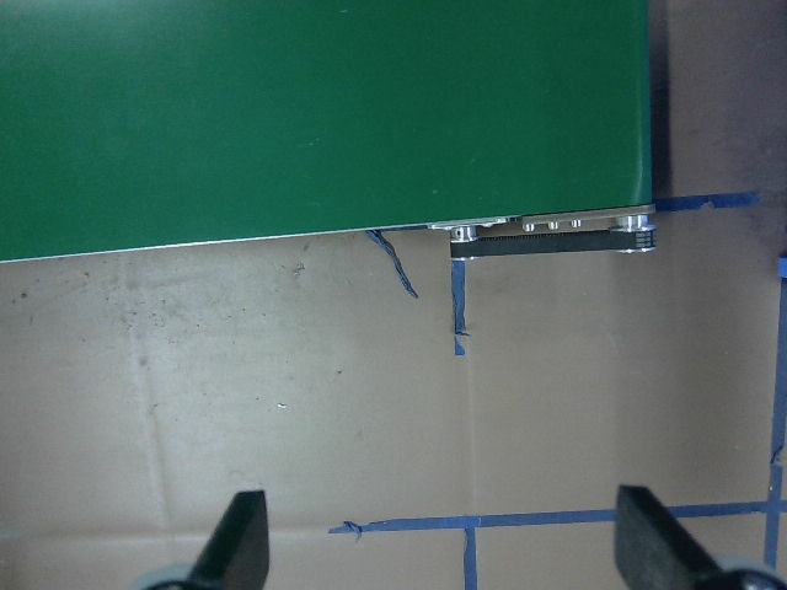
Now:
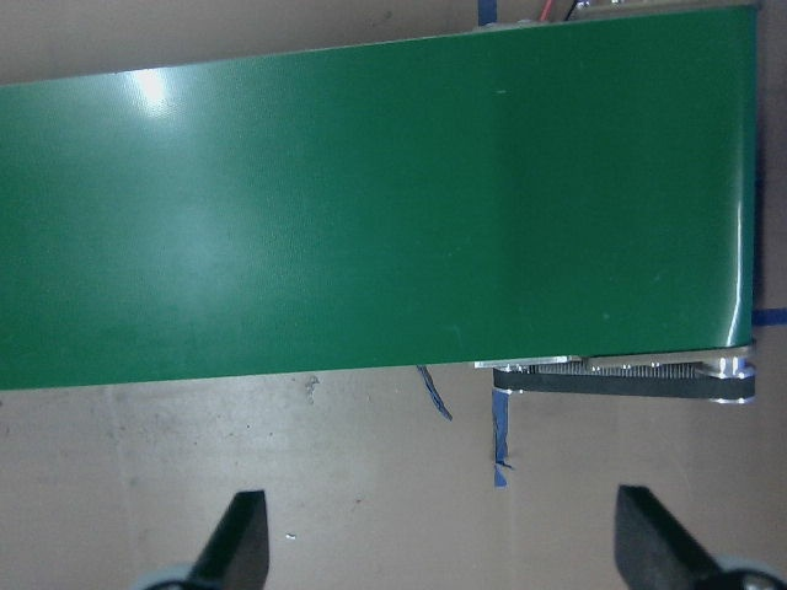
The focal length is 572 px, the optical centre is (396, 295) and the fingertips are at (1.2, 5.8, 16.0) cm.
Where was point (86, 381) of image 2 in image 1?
[100, 248]
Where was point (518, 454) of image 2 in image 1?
[474, 326]
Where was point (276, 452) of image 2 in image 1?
[268, 331]
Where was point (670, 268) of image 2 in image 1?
[586, 130]
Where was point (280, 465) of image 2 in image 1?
[272, 342]
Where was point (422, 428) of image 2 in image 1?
[393, 306]
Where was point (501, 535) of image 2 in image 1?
[460, 398]
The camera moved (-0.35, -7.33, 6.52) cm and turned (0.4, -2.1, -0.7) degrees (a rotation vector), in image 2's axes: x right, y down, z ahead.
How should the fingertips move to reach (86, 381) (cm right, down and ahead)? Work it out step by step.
Match in image 1: (100, 248)
Lens distortion: small
With the camera's turn undone = (100, 248) rotated by (-0.4, 2.1, 0.7) degrees = (127, 249)
Parallax in y = 249 - 381 = -132 px
Pixels from centre = 249 - 295 = -46 px
Depth = (focal length * move down - pixels from centre * move ahead) / parallax = (572 * (-7.33) - (-46) * 6.52) / (-132) = (-4192.76 - (-299.92)) / (-132) = -3892.84 / (-132) = 29.5 cm
Right of the camera = (x - centre x) * depth / focal length = (86 - 396) * 29.5 / 572 = -16.0 cm
Down from the camera = (y - centre y) * depth / focal length = (381 - 295) * 29.5 / 572 = 4.4 cm
Offset = (right, down, depth) - fingertips = (-16.0, 4.4, 29.5) - (1.2, 5.8, 16.0) = (-17.2, -1.4, 13.5) cm
Would the fingertips close on that exact spot? no
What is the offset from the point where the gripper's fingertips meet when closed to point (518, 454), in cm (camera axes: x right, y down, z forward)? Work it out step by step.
Match in image 1: (474, 326)
Lens distortion: small
With the camera's turn undone = (474, 326) rotated by (-0.4, 2.1, 0.7) degrees = (495, 331)
Parallax in y = 331 - 454 = -123 px
Pixels from centre = 331 - 295 = 36 px
Depth = (focal length * move down - pixels from centre * move ahead) / parallax = (572 * (-7.33) - 36 * 6.52) / (-123) = (-4192.76 - 234.72) / (-123) = -4427.48 / (-123) = 36.0 cm
Right of the camera = (x - centre x) * depth / focal length = (518 - 396) * 36.0 / 572 = 7.7 cm
Down from the camera = (y - centre y) * depth / focal length = (454 - 295) * 36.0 / 572 = 10.0 cm
Offset = (right, down, depth) - fingertips = (7.7, 10.0, 36.0) - (1.2, 5.8, 16.0) = (6.5, 4.2, 20.0) cm
Would the fingertips close on that exact spot? no
